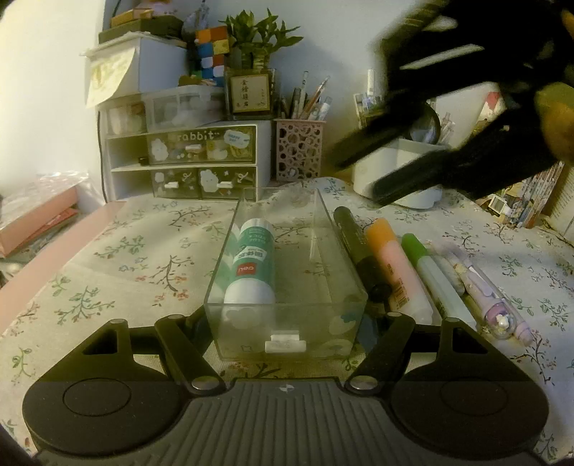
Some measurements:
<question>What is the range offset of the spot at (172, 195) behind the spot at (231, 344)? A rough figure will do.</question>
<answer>20 cm</answer>
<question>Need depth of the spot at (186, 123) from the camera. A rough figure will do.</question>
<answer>28 cm</answer>
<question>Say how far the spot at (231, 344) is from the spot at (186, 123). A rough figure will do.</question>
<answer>26 cm</answer>
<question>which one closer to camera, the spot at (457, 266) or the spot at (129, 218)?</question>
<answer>the spot at (457, 266)</answer>
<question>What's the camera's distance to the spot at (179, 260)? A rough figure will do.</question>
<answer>21 cm</answer>
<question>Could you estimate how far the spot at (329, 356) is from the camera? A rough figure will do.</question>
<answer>13 cm</answer>
